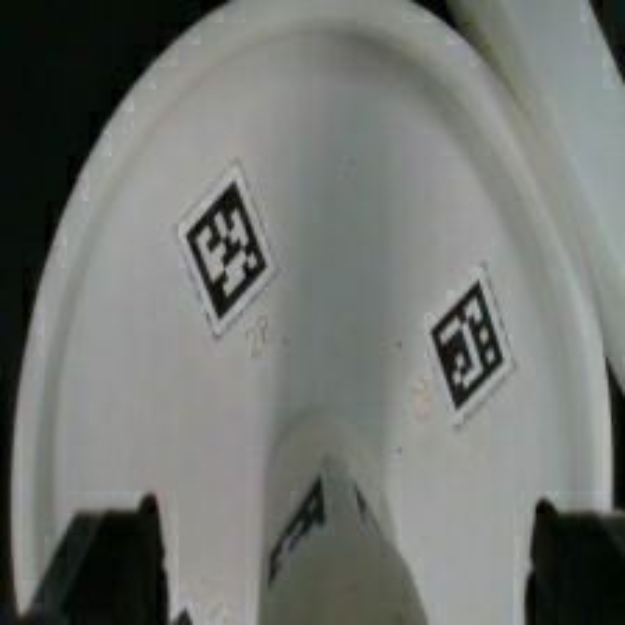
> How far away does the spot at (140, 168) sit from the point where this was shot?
approximately 14.5 centimeters
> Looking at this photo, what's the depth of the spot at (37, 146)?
approximately 14.8 centimeters
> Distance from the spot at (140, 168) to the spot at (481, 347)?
approximately 12.3 centimeters
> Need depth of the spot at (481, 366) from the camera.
approximately 16.1 centimeters
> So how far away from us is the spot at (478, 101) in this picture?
approximately 14.5 centimeters
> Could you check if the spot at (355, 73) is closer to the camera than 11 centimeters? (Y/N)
N
